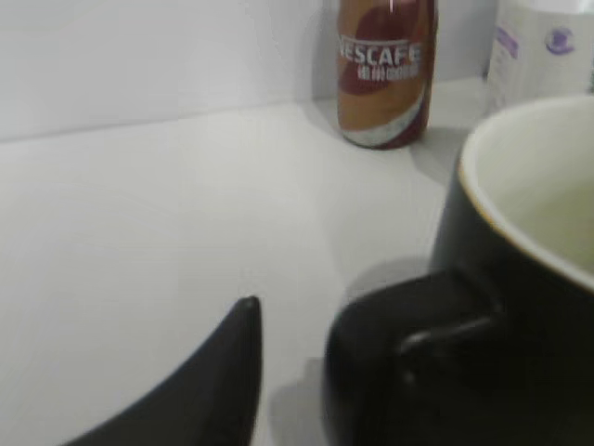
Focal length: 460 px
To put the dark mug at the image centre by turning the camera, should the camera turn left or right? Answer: right
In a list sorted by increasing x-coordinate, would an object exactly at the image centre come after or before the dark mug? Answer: before
